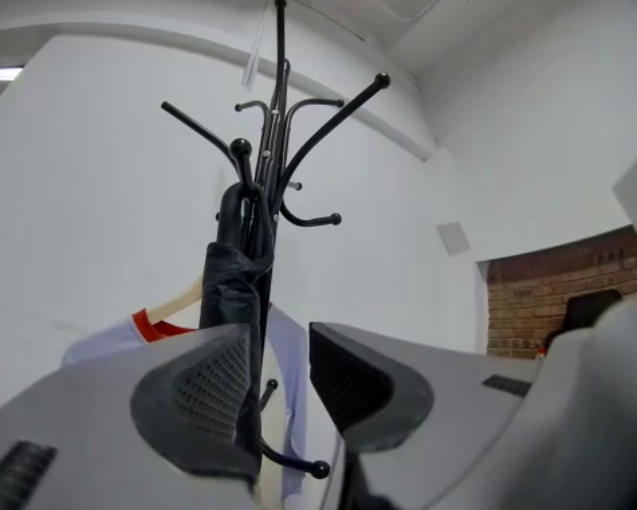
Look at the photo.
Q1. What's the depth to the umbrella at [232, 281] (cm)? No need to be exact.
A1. It's about 19 cm away.

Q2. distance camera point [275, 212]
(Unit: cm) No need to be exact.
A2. 27 cm from the camera.

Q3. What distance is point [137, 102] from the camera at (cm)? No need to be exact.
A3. Its depth is about 39 cm.

